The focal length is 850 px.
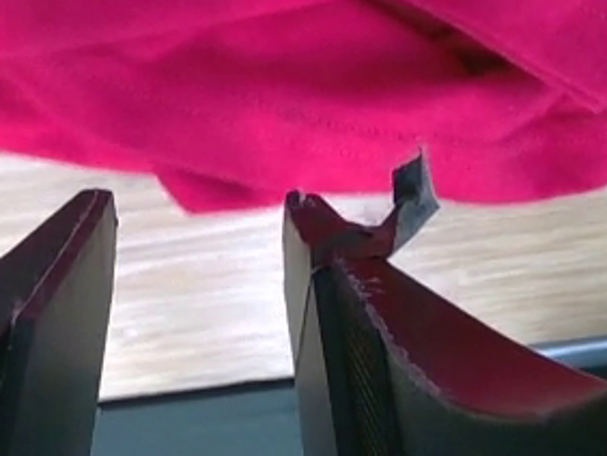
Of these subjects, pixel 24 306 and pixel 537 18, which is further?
pixel 537 18

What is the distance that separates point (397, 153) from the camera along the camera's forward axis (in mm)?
194

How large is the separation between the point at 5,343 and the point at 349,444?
3.6 centimetres

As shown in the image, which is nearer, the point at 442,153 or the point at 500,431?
the point at 500,431

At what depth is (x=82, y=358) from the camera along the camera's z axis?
118 millimetres

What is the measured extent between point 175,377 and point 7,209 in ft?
0.287

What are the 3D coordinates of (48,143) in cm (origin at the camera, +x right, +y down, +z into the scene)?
(-6.6, -2.2, 21.3)

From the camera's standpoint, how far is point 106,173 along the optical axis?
0.765ft

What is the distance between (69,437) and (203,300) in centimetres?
16.0

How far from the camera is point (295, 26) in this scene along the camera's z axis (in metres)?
0.187

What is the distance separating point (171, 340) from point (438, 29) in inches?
5.56

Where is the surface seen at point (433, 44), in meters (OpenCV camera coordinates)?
(0.030, -0.043, 0.195)

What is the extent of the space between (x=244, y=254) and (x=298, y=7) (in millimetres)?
97

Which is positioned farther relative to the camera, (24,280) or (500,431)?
(24,280)

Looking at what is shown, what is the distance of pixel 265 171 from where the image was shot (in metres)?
0.191

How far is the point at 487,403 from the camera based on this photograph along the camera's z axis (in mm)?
66

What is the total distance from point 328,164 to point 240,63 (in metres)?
0.030

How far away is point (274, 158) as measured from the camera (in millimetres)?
189

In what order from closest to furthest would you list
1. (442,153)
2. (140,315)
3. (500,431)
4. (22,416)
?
(500,431), (22,416), (442,153), (140,315)

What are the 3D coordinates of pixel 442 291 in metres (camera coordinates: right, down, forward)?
(0.042, 0.019, 0.273)

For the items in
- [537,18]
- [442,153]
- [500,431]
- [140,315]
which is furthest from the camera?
[140,315]

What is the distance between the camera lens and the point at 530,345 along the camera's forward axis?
0.292m

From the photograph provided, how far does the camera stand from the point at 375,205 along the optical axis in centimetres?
24.6
